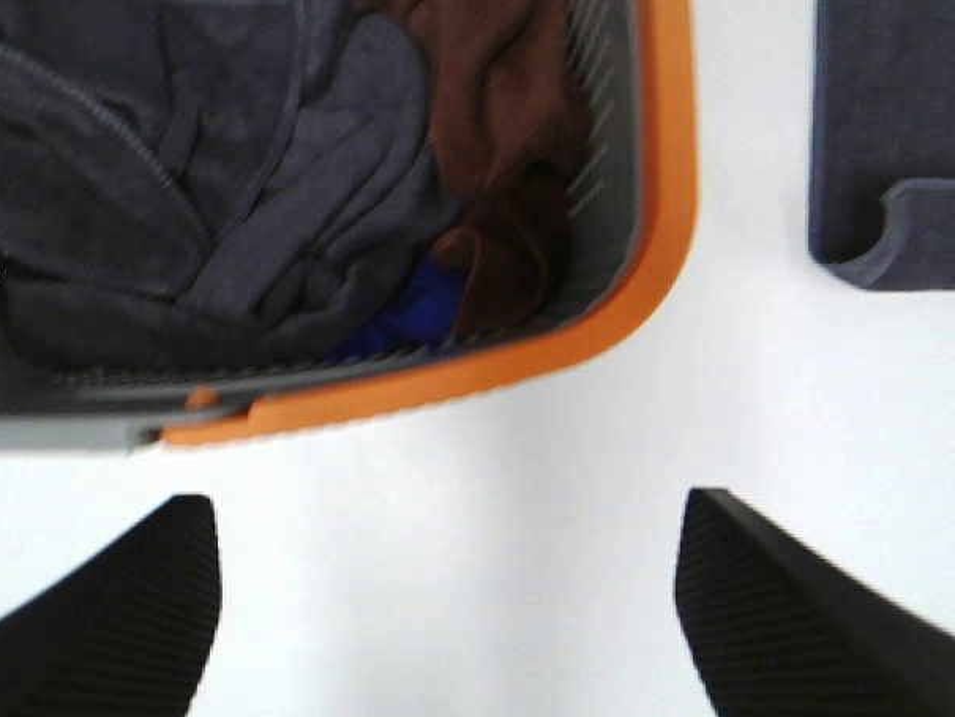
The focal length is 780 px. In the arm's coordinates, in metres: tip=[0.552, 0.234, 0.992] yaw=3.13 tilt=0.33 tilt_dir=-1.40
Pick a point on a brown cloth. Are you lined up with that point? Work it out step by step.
Brown cloth: at (510, 123)
Going straight down, the gripper lands at: (468, 386)
Gap right in the picture ≈ 0.015 m
Gap up in the picture ≈ 0.106 m
Picture right, in the arm's axes = (cos(yaw), sin(yaw)) = (cos(3.13), sin(3.13)) = (-1.000, 0.012)
Picture up, in the arm's axes = (-sin(yaw), cos(yaw)) = (-0.012, -1.000)
Move = gap right × picture right + gap up × picture up = 0.015 × (-1.000, 0.012) + 0.106 × (-0.012, -1.000) = (-0.016, -0.106) m
New position = tip + move = (0.552, 0.234) + (-0.016, -0.106) = (0.536, 0.128) m
Length of the move = √((-0.016)² + (-0.106)²) = 0.107 m
Lined up (within 0.02 m)? 0.107 ≥ 0.02, so no
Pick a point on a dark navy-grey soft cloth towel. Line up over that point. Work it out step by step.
Dark navy-grey soft cloth towel: at (213, 187)
Going straight down, the gripper lands at: (468, 386)
Gap right in the picture ≈ -0.107 m
Gap up in the picture ≈ 0.087 m
Picture right, in the arm's axes = (cos(yaw), sin(yaw)) = (cos(3.13), sin(3.13)) = (-1.000, 0.012)
Picture up, in the arm's axes = (-sin(yaw), cos(yaw)) = (-0.012, -1.000)
Move = gap right × picture right + gap up × picture up = -0.107 × (-1.000, 0.012) + 0.087 × (-0.012, -1.000) = (0.106, -0.088) m
New position = tip + move = (0.552, 0.234) + (0.106, -0.088) = (0.658, 0.146) m
Length of the move = √(0.106² + (-0.088)²) = 0.138 m
Lined up before moving (within 0.02 m)? 0.138 ≥ 0.02, so no
